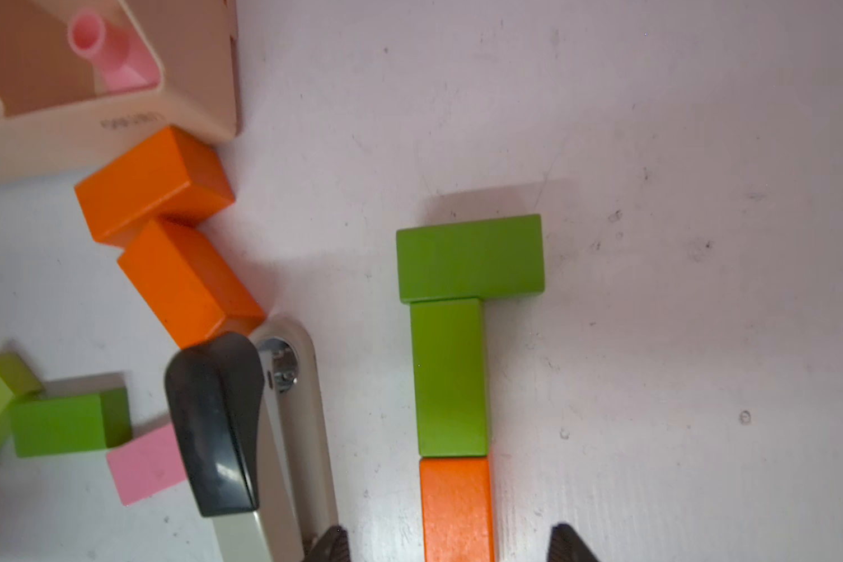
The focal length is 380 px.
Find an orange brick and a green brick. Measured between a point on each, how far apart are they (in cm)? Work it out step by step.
Orange brick: pixel (459, 535), depth ≈ 15.6 cm
Green brick: pixel (469, 257), depth ≈ 15.6 cm
Offset in the image plane ≈ 10.8 cm
Depth offset = 15.6 - 15.6 = 0.0 cm
Total distance = √(offset in the image plane² + depth offset²) = √(10.8² + 0.0²) = 10.8 cm
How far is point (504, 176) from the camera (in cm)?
18.2
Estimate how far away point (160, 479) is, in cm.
19.4
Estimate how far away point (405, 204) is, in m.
0.188
